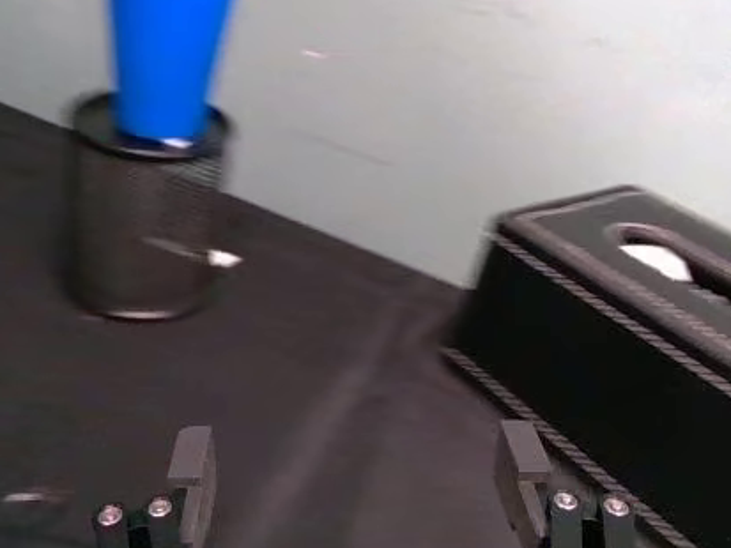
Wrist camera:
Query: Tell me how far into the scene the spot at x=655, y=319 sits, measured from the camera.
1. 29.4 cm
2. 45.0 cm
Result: 1
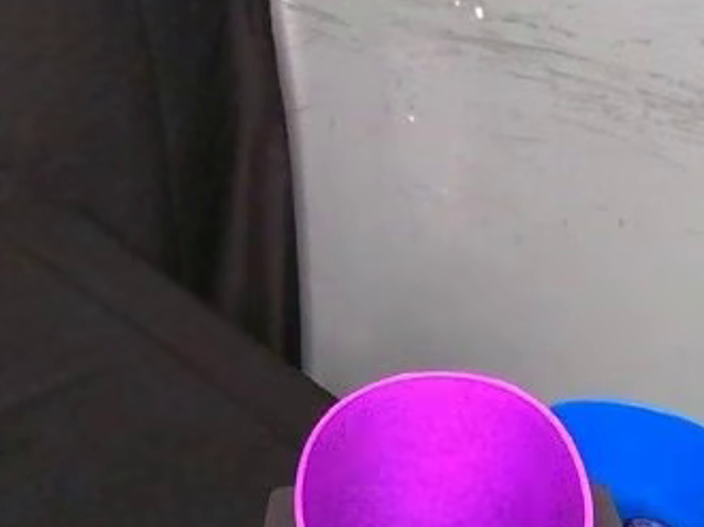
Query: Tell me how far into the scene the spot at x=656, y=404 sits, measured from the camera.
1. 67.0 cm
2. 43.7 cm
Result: 1
